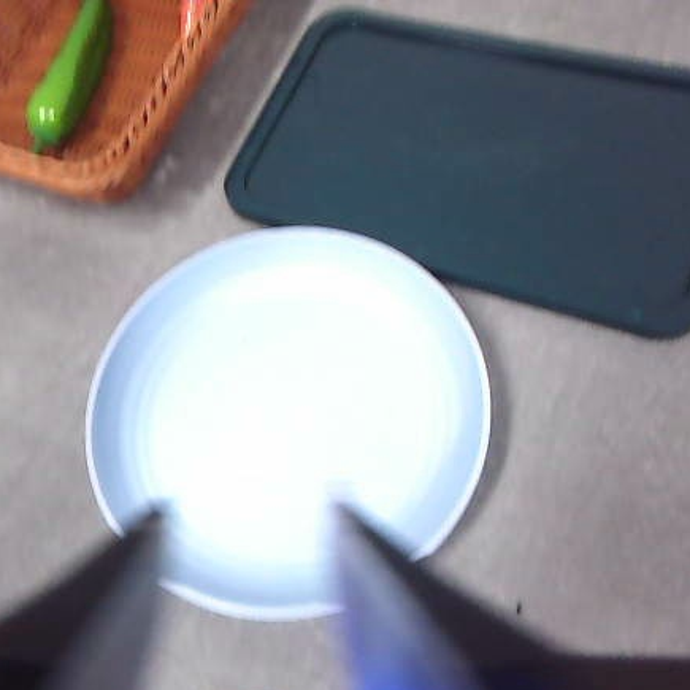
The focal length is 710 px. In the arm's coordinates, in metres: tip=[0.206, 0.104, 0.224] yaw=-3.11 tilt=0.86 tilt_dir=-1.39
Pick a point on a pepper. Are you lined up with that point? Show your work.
Pepper: pixel (69, 72)
Spot straight below the gripper: (329, 654)
Error right in the picture: about -0.140 m
Error up in the picture: about 0.332 m
Picture right, in the arm's axes = (cos(yaw), sin(yaw)) = (cos(-3.11), sin(-3.11)) = (-1.000, -0.032)
Picture up, in the arm's axes = (-sin(yaw), cos(yaw)) = (0.032, -1.000)
Move = error right * picture right + error up * picture up = -0.140 * (-1.000, -0.032) + 0.332 * (0.032, -1.000) = (0.151, -0.328) m
Target = tip + move = (0.206, 0.104) + (0.151, -0.328) = (0.357, -0.224) m
Distance to move = sqrt(0.151^2 + (-0.328)^2) = 0.361 m
Lined up (within 0.02 m)? 0.361 >= 0.02, so no
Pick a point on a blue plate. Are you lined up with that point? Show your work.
Blue plate: pixel (286, 286)
Spot straight below the gripper: (329, 654)
Error right in the picture: about -0.014 m
Error up in the picture: about 0.193 m
Picture right, in the arm's axes = (cos(yaw), sin(yaw)) = (cos(-3.11), sin(-3.11)) = (-1.000, -0.032)
Picture up, in the arm's axes = (-sin(yaw), cos(yaw)) = (0.032, -1.000)
Move = error right * picture right + error up * picture up = -0.014 * (-1.000, -0.032) + 0.193 * (0.032, -1.000) = (0.020, -0.193) m
Target = tip + move = (0.206, 0.104) + (0.020, -0.193) = (0.226, -0.089) m
Distance to move = sqrt(0.020^2 + (-0.193)^2) = 0.194 m
Lined up (within 0.02 m)? 0.194 >= 0.02, so no
